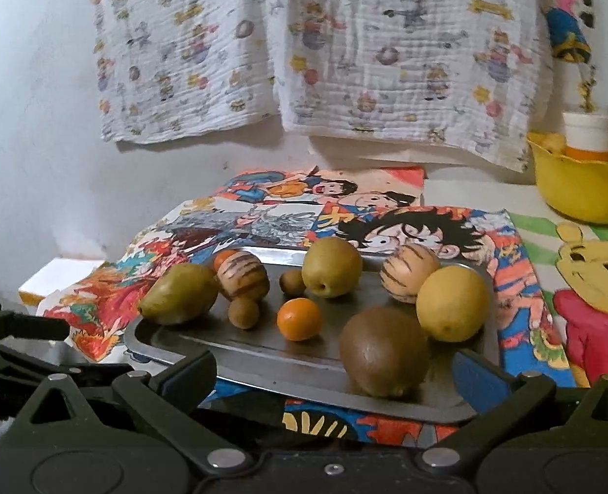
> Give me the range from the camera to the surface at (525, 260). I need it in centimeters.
approximately 32.4 cm
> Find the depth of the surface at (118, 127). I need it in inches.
approximately 31.6 in
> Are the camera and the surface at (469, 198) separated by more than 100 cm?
no
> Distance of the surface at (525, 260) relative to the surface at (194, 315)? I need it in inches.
approximately 12.9 in
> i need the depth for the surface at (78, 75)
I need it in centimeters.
approximately 79.7 cm
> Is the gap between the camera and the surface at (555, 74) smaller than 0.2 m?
no
